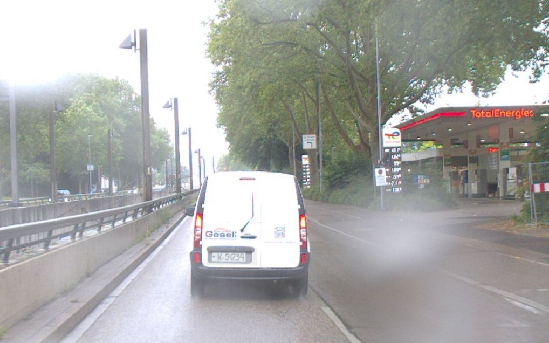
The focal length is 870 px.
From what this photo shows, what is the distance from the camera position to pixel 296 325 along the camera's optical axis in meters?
10.3

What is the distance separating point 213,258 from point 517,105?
154 ft

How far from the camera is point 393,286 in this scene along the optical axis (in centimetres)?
1464

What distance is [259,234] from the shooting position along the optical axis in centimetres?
1194

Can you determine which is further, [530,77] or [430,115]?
[430,115]

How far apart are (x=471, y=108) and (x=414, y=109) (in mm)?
4781

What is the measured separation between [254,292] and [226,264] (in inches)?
21.4

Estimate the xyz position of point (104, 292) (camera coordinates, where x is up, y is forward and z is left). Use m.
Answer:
(-1.65, 12.38, 2.44)

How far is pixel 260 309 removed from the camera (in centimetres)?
1164

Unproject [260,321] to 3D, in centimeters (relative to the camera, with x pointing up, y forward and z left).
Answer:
(-194, 1179, 19)

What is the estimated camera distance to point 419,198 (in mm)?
44275

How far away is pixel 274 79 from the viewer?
2804 inches

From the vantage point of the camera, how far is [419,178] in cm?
4860

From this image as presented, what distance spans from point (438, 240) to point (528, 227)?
4780mm

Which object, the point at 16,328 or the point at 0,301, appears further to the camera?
the point at 16,328

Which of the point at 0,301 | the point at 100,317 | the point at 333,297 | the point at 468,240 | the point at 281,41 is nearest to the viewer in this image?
the point at 0,301

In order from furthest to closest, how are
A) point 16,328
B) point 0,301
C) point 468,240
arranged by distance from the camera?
point 468,240 → point 16,328 → point 0,301

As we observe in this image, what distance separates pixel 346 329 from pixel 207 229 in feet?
9.03

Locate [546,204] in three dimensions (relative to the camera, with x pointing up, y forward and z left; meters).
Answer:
(-1.03, 29.19, -9.01)

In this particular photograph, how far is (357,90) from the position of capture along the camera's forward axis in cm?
5708

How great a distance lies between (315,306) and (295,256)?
692 mm

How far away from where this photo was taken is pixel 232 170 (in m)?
12.0
